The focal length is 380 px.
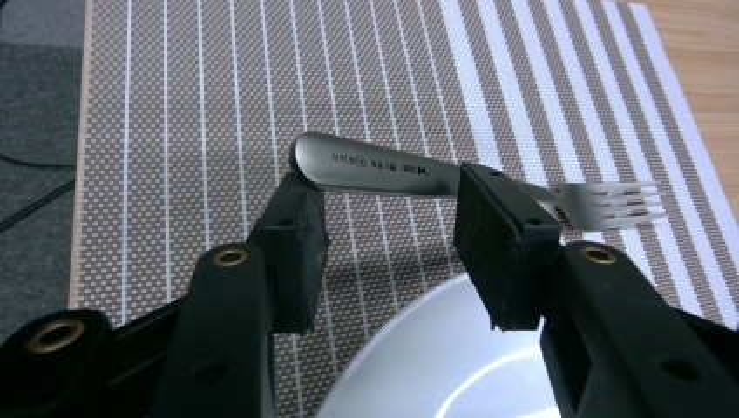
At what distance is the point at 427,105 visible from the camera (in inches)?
6.78

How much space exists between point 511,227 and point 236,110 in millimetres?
115

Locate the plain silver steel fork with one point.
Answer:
(454, 178)

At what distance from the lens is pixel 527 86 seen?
0.631ft

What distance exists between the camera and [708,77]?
0.238 meters

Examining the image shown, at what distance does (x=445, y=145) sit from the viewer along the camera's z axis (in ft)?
0.552

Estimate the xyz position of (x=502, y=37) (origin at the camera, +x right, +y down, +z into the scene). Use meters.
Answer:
(0.070, -0.091, 0.198)

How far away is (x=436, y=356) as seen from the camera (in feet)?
0.425

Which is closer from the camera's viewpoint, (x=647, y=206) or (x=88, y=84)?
(x=88, y=84)

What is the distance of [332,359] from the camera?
131mm

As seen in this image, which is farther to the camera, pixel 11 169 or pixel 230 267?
pixel 11 169

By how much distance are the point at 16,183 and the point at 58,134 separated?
115mm

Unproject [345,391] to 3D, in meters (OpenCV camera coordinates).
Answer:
(-0.007, 0.054, 0.113)

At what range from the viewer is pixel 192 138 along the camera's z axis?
0.461 ft

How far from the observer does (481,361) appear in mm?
137

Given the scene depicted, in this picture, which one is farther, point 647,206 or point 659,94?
point 659,94

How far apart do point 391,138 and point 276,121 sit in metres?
0.048

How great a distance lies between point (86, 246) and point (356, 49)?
130 millimetres
